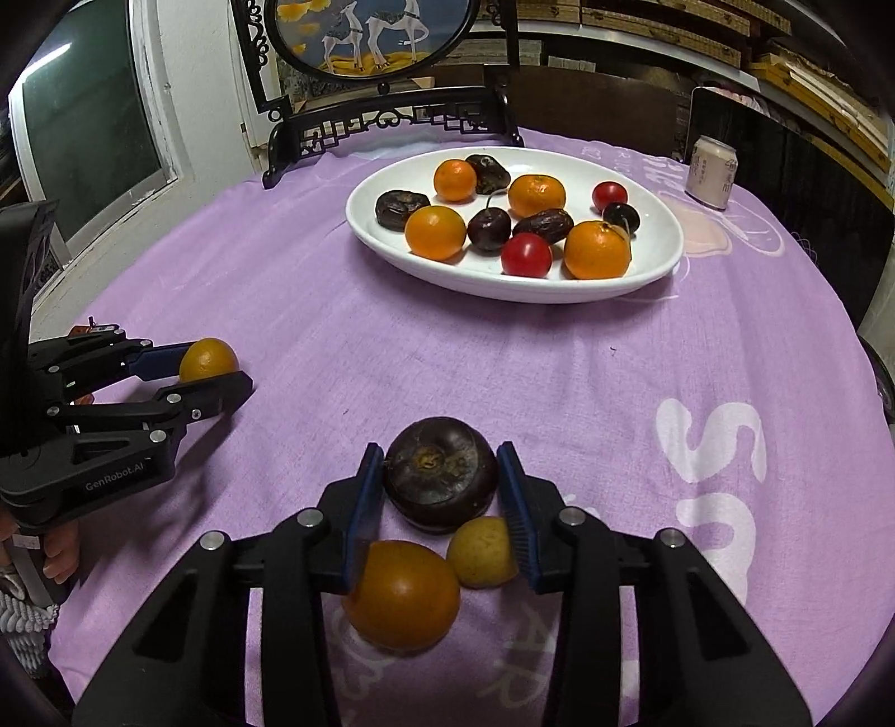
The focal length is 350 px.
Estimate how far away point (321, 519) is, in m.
0.075
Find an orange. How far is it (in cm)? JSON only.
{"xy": [405, 599], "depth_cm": 7.6}
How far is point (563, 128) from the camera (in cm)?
86.8
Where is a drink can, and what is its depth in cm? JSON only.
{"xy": [703, 163], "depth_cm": 27.8}
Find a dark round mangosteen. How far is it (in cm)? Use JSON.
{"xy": [439, 480], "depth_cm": 10.8}
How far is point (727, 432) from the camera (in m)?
0.120
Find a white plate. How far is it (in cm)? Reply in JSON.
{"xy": [657, 246], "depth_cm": 20.4}
